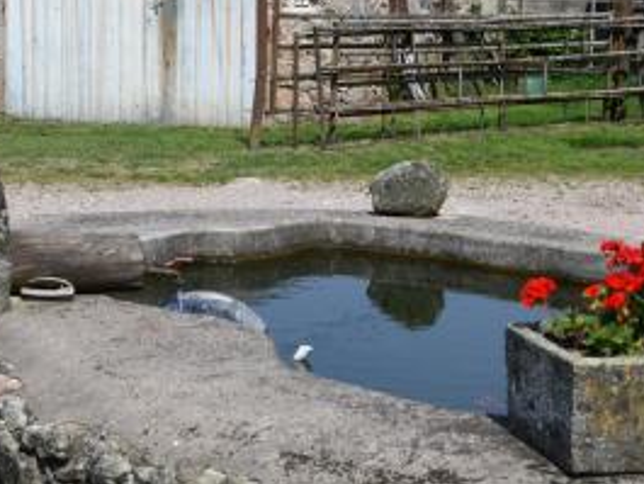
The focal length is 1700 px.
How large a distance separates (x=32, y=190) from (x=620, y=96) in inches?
330

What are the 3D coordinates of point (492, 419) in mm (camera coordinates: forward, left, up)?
(5386, -543, -566)

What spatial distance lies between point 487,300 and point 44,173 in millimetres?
8163

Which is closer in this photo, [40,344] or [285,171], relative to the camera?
[40,344]

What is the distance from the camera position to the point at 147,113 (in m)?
21.1

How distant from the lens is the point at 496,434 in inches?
205

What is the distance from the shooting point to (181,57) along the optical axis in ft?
68.4

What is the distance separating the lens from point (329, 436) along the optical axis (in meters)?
5.17

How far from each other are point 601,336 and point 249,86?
15.8 metres

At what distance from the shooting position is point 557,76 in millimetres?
23081

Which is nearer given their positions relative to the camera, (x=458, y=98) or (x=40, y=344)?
(x=40, y=344)

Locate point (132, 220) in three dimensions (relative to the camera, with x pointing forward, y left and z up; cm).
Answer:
(896, 99, 11)

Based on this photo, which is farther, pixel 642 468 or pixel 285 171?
pixel 285 171

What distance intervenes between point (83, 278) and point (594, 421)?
128 inches

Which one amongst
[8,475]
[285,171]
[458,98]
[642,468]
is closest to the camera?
[642,468]

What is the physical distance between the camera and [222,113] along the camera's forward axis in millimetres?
20773

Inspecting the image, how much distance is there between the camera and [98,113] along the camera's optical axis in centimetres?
2133

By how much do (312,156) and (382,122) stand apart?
213cm

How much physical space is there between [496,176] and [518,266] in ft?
24.3

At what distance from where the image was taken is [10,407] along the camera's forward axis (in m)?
5.85

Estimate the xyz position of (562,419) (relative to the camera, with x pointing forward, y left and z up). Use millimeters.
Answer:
(4824, -689, -508)

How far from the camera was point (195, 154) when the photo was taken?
684 inches

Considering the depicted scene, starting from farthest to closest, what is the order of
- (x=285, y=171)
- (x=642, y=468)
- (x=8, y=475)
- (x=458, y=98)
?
1. (x=458, y=98)
2. (x=285, y=171)
3. (x=8, y=475)
4. (x=642, y=468)
